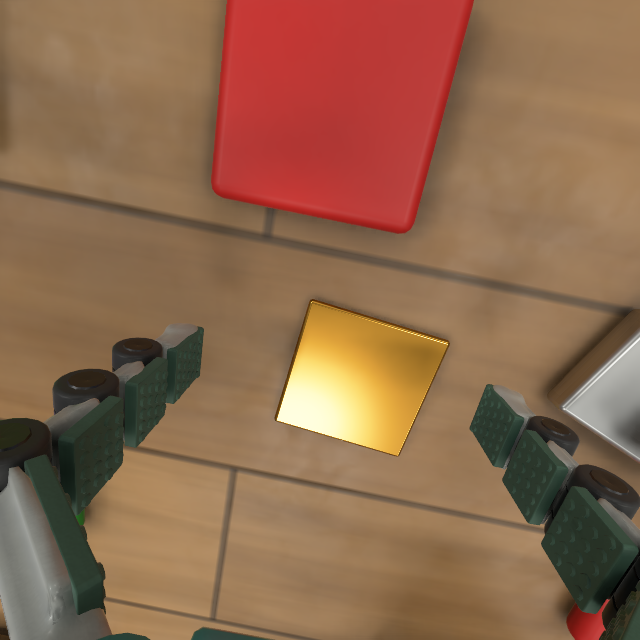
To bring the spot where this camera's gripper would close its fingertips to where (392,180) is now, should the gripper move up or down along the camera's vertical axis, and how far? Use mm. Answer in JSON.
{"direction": "up", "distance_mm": 81}

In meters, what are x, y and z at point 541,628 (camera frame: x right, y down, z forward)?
(0.152, 0.211, 0.243)

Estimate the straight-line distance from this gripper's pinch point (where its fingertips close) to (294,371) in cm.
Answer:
4.7

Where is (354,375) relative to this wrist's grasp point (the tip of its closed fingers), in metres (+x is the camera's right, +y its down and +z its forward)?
(0.010, 0.005, 0.040)

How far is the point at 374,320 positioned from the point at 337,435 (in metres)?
0.071

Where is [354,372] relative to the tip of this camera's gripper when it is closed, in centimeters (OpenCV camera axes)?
(1.0, 0.3, 3.9)

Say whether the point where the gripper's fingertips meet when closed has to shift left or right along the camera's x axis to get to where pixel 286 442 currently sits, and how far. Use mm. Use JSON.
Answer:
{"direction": "left", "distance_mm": 28}

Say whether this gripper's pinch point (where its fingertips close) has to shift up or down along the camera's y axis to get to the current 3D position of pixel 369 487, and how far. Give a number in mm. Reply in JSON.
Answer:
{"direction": "down", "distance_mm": 77}

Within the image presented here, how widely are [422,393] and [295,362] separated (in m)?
0.069

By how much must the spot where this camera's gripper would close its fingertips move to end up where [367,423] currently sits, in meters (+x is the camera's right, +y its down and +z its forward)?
(0.018, 0.033, 0.049)

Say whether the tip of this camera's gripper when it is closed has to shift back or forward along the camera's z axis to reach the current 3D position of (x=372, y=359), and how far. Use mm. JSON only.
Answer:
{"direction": "forward", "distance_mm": 36}

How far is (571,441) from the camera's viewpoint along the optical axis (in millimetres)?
112

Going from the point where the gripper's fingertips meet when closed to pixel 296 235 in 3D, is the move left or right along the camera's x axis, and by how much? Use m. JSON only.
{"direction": "left", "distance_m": 0.020}

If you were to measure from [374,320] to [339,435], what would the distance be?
0.231 ft

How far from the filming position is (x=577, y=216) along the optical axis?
16.0cm

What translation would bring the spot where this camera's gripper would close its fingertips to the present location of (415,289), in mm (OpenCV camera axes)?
(39, -40, 28)

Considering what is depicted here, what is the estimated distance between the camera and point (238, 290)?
18.1 cm

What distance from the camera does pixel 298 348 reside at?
185mm

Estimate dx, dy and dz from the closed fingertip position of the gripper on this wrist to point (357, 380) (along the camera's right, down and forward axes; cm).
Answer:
(1.1, 0.8, 4.1)

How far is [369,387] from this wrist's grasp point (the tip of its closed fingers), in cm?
4.7
